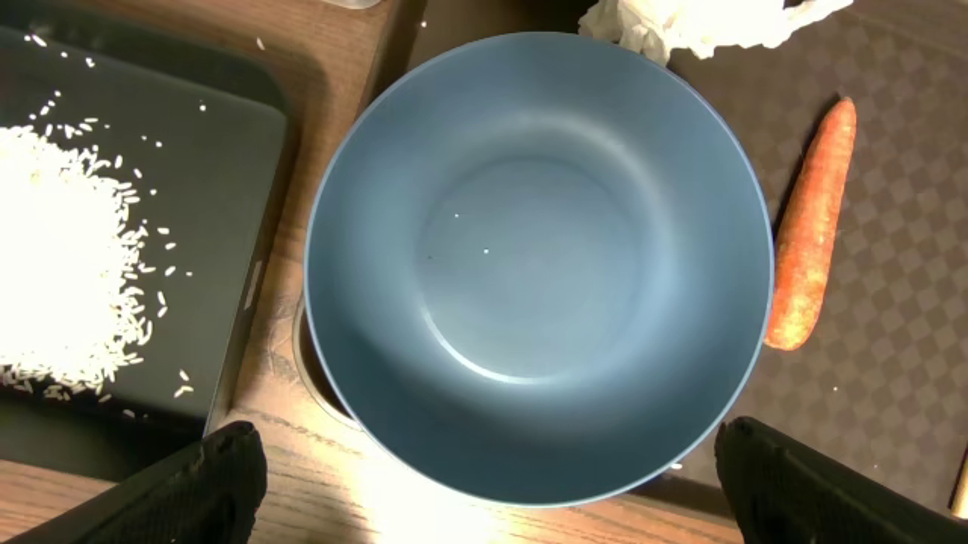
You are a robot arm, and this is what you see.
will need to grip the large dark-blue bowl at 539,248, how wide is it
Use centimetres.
It's about 19.7 cm across.
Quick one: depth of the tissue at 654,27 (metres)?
0.234 m from the camera.
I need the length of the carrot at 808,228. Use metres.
0.129 m, roughly.
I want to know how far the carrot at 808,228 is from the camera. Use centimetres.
24.4 cm.
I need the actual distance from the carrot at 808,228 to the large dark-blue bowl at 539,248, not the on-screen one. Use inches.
Around 5.3 in, point to point.
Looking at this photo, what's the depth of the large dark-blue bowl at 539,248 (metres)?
Roughly 0.252 m from the viewpoint.
